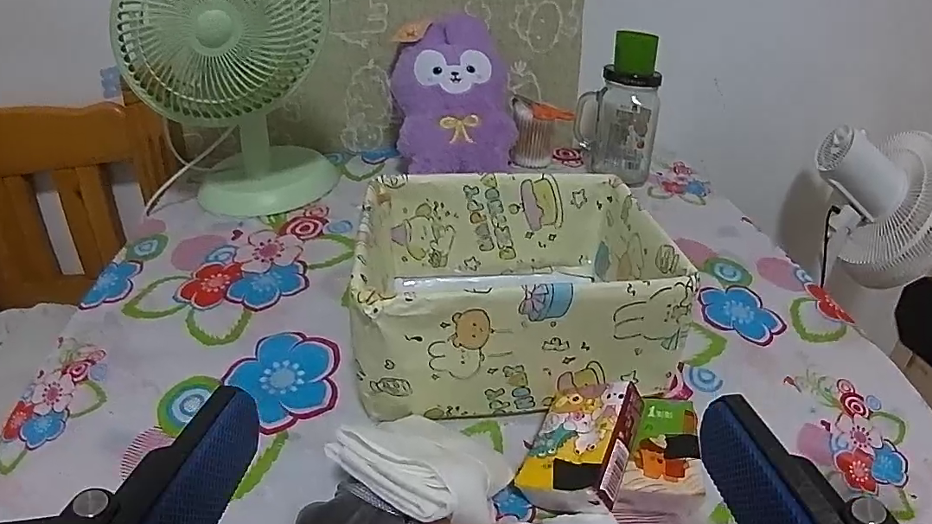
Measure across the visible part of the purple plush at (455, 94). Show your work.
True size ≈ 13.2 cm
Edges: (396, 101), (507, 88)
Size in the image = √((507 − 396)² + (101 − 88)²) = 112 px
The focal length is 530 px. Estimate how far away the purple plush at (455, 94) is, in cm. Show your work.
Distance = focal length × true size / size in the image = 530 × 13.2 / 112 = 62.5 cm
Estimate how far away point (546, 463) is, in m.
0.255
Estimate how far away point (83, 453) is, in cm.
25.4
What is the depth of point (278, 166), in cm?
60.3
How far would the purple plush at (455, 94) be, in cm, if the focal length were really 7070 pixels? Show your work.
Distance = focal length × true size / size in the image = 7070 × 13.2 / 112 = 833.2 cm
